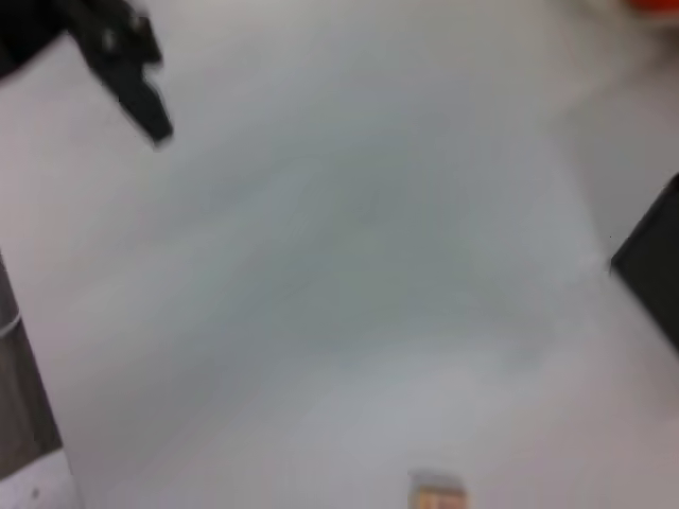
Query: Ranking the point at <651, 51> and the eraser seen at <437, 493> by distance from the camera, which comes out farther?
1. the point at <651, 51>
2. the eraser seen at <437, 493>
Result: 1. the point at <651, 51>
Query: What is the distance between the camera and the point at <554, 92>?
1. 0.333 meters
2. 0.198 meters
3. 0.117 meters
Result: 1. 0.333 meters
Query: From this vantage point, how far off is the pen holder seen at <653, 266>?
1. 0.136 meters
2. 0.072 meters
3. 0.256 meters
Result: 3. 0.256 meters
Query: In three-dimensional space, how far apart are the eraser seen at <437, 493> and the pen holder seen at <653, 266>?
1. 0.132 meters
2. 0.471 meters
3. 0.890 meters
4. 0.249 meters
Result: 1. 0.132 meters
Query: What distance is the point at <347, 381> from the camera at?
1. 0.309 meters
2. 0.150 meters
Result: 1. 0.309 meters
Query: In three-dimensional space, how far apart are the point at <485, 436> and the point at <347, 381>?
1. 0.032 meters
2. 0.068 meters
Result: 2. 0.068 meters
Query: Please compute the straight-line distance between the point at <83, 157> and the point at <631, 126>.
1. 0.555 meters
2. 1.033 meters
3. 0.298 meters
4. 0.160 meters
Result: 3. 0.298 meters
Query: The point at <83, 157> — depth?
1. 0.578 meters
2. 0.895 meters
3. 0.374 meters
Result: 3. 0.374 meters
